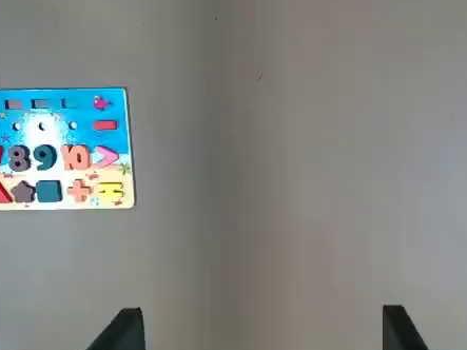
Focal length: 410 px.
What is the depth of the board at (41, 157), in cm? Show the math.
Actual size ≈ 17.8 cm
Opposite edges: (40, 90), (42, 209)
Size in pixels = sqrt((42 - 40)^2 + (209 - 90)^2) = 119 px
Distance from the camera = focal length * actual size / size in pixels = 410 * 17.8 / 119 = 61.3 cm
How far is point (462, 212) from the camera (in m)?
0.62
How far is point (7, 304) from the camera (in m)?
0.65
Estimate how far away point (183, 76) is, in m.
0.59
